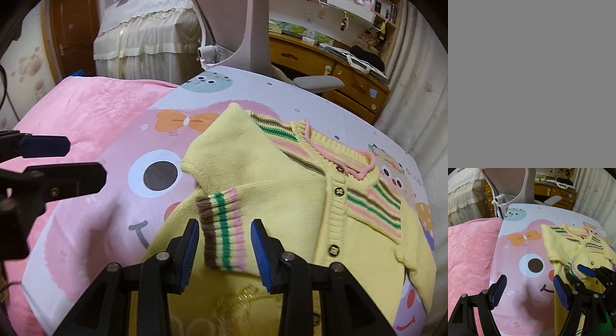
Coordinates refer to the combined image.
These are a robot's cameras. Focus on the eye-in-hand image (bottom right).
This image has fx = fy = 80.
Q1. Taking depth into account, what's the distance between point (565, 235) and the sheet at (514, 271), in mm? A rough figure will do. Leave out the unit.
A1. 219

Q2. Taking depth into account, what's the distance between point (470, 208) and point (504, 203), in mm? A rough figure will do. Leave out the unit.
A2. 810

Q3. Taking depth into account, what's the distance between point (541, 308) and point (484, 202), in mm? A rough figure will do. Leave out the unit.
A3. 1352

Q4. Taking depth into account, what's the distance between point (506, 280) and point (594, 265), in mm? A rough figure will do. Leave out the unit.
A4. 281

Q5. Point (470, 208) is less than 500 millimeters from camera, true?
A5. No.

